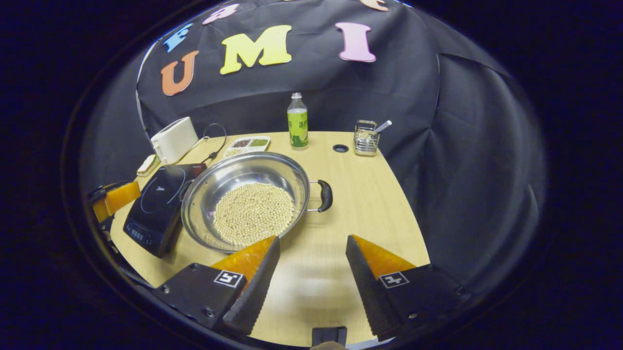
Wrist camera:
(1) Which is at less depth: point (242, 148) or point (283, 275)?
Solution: point (283, 275)
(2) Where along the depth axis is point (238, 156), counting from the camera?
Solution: 35.1cm
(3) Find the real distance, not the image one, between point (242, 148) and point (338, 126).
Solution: 46.1cm
